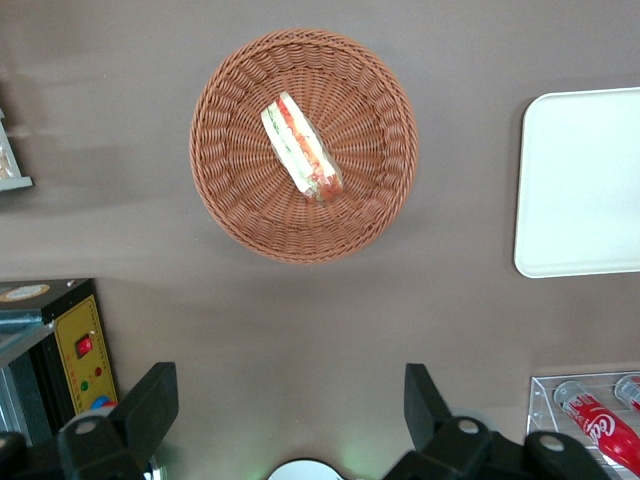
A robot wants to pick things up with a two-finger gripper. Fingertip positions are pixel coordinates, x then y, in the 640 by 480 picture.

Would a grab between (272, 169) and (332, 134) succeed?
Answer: Yes

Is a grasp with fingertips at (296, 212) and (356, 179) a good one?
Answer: No

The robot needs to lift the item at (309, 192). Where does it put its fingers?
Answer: [[275, 166], [326, 132]]

